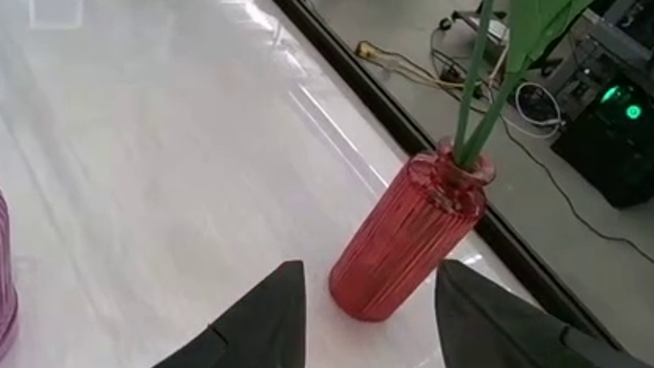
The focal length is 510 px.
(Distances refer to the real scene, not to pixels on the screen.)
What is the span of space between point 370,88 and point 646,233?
237.1cm

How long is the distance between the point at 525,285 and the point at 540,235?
1.742 meters

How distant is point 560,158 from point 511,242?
237.4 centimetres

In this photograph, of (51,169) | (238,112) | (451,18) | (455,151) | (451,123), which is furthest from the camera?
(451,18)

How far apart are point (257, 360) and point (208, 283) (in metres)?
0.264

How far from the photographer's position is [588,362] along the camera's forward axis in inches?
2.47

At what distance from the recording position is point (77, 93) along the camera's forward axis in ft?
1.274

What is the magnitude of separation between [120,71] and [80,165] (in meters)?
0.118

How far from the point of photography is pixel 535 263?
44.0cm

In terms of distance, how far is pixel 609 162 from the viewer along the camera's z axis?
97.10 inches

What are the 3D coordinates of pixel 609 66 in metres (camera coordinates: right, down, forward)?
(1.453, -0.602, 2.617)

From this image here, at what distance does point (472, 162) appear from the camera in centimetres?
27.5

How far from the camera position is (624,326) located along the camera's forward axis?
1.825 metres

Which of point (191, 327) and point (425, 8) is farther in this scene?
point (425, 8)

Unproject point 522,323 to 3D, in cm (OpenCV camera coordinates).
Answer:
(2.9, 2.1, 7.4)

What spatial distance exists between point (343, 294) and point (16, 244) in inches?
7.83

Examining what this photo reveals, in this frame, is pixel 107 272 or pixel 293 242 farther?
pixel 293 242

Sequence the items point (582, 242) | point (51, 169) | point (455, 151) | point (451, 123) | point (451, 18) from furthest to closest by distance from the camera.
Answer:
point (451, 18)
point (451, 123)
point (582, 242)
point (51, 169)
point (455, 151)

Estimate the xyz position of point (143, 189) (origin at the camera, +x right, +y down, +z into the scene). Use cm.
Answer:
(-12.7, 0.4, 34.9)

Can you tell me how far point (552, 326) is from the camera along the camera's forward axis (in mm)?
73

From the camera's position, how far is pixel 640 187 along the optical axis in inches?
94.52

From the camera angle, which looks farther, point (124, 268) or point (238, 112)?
point (238, 112)

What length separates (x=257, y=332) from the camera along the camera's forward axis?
0.231 ft
